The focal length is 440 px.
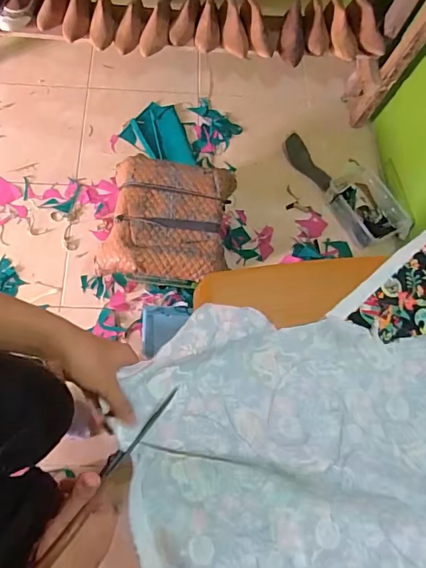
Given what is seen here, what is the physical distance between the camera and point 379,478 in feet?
1.68

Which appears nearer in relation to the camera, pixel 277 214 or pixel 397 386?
pixel 397 386

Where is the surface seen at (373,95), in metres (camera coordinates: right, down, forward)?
(0.529, -0.636, 1.454)

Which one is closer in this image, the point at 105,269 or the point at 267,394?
the point at 267,394

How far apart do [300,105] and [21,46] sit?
1.08 metres

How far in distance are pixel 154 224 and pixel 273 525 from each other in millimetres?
724

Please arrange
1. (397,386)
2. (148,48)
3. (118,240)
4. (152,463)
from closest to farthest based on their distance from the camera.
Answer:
(152,463) → (397,386) → (118,240) → (148,48)

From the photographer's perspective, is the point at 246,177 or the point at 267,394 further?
the point at 246,177

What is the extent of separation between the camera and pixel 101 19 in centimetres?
123.4

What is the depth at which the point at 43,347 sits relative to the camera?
16.00 inches

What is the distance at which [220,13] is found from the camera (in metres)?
1.32

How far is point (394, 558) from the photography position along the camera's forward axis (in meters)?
0.52

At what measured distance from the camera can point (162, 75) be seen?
153.1cm

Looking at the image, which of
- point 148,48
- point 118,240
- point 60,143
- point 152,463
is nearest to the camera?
point 152,463

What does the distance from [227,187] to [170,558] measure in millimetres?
885

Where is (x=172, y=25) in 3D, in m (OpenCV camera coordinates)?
(-0.134, -0.849, 1.333)

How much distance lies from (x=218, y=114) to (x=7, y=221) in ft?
2.70

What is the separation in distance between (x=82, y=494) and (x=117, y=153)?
1238 mm

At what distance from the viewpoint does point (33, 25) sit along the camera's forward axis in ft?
4.05

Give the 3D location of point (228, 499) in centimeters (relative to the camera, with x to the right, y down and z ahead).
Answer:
(1.2, 22.7, 51.2)

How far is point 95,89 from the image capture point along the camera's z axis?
1.52 meters

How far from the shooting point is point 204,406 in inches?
20.29

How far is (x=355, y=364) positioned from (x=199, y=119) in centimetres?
119.9
